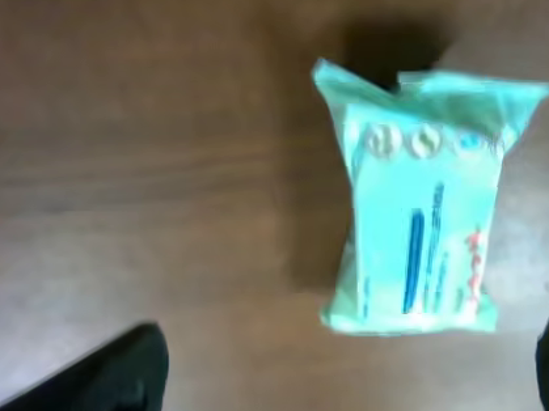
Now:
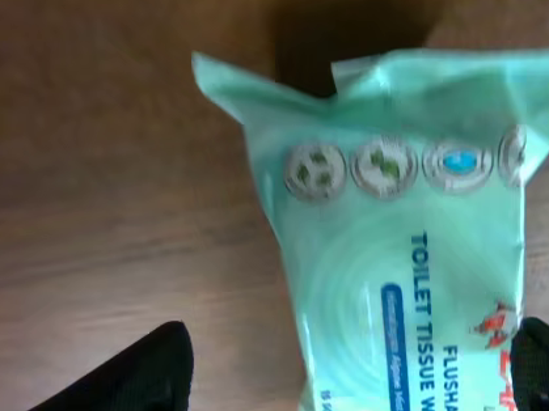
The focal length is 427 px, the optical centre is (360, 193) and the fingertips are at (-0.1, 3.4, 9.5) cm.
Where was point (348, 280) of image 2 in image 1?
[393, 207]
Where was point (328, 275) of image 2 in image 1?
[381, 203]
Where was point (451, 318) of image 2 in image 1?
[449, 234]
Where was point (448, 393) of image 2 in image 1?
[439, 278]
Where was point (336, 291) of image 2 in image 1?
[384, 213]
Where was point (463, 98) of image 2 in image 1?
[475, 105]
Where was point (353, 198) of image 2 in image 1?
[404, 158]
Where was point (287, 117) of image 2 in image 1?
[368, 103]
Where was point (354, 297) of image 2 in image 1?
[395, 218]
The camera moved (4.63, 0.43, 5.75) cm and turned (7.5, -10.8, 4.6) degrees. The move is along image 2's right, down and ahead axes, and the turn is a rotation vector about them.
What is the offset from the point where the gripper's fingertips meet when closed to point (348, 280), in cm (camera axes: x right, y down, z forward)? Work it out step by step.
In image 1: (393, 207)
Lens distortion: small
With the camera's turn undone = (393, 207) rotated by (-7.5, 10.8, -4.6) degrees = (481, 259)
Disparity in x = 481 − 348 = 133 px
Pixels from centre = 481 − 360 = 121 px
Depth = (focal length × move right − pixels from centre × move ahead) / disparity = (427 × 4.63 − 121 × 5.75) / 133 = (1977.01 − 695.75) / 133 = 1281.26 / 133 = 9.6 cm
Right of the camera = (x − centre x) × depth / focal length = (348 − 360) × 9.6 / 427 = -0.3 cm
Down from the camera = (y − centre y) × depth / focal length = (280 − 193) × 9.6 / 427 = 2.0 cm
Offset = (right, down, depth) − fingertips = (-0.3, 2.0, 9.6) − (-0.1, 3.4, 9.5) = (-0.2, -1.4, 0.1) cm
Between the fingers? maybe
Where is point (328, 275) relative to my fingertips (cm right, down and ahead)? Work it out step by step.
In image 1: (381, 203)
Lens distortion: small
With the camera's turn undone = (381, 203) rotated by (-7.5, 10.8, -4.6) degrees = (467, 255)
Disparity in x = 467 − 328 = 139 px
Pixels from centre = 467 − 360 = 107 px
Depth = (focal length × move right − pixels from centre × move ahead) / disparity = (427 × 4.63 − 107 × 5.75) / 139 = (1977.01 − 615.25) / 139 = 1361.76 / 139 = 9.8 cm
Right of the camera = (x − centre x) × depth / focal length = (328 − 360) × 9.8 / 427 = -0.7 cm
Down from the camera = (y − centre y) × depth / focal length = (275 − 193) × 9.8 / 427 = 1.9 cm
Offset = (right, down, depth) − fingertips = (-0.7, 1.9, 9.8) − (-0.1, 3.4, 9.5) = (-0.6, -1.5, 0.3) cm
Between the fingers? maybe
